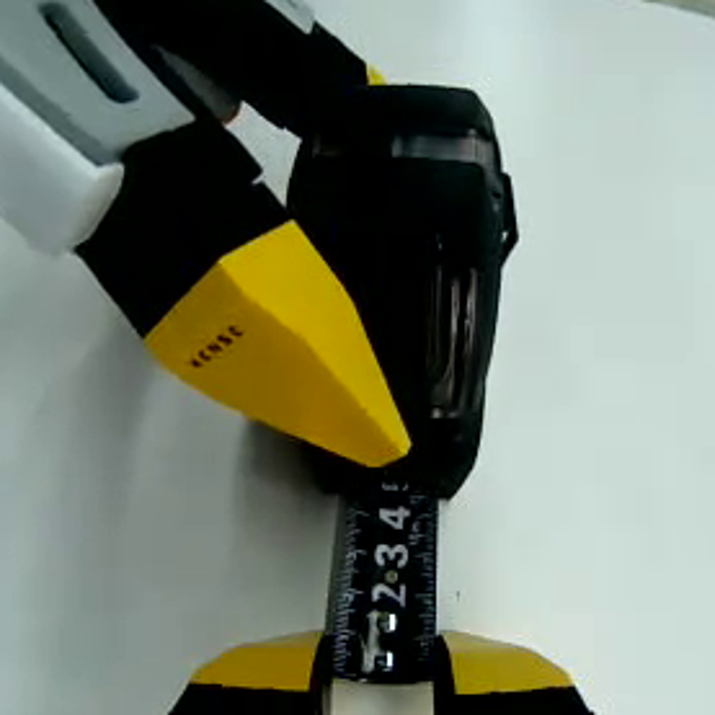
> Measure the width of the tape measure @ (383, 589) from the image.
approx. 0.023 metres
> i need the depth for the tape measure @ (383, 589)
approx. 0.112 metres
